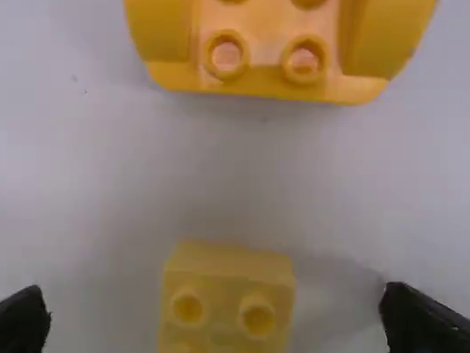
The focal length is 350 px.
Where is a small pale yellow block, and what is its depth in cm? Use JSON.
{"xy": [224, 317], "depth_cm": 8.1}
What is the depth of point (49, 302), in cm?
11.2
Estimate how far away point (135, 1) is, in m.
0.064
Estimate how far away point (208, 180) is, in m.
0.099
